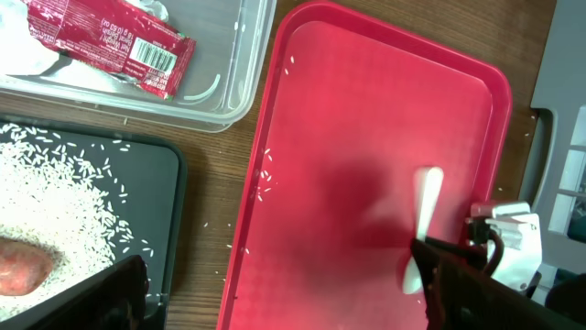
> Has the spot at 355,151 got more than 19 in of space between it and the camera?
No
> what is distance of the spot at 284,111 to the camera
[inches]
11.6 in
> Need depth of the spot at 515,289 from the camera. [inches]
10.3 in
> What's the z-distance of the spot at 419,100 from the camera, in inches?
13.3 in
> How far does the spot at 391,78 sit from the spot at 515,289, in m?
0.233 m
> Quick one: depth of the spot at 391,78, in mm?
324 mm
